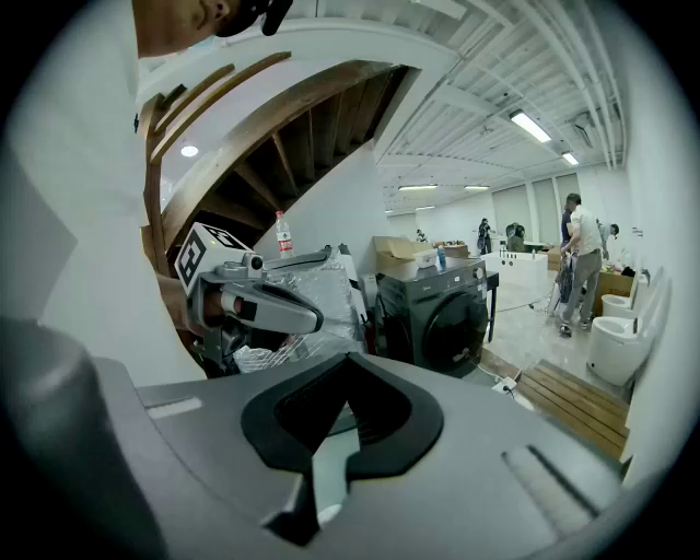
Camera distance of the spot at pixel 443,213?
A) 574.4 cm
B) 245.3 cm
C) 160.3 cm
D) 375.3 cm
A) 574.4 cm
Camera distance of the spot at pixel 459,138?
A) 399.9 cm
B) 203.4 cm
B) 203.4 cm
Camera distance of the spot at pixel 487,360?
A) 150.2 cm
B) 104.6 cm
B) 104.6 cm
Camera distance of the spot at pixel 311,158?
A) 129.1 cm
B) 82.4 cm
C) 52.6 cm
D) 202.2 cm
A) 129.1 cm
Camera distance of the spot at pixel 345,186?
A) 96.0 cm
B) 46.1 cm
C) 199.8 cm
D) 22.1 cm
C) 199.8 cm
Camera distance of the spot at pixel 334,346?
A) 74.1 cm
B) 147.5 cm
A) 74.1 cm
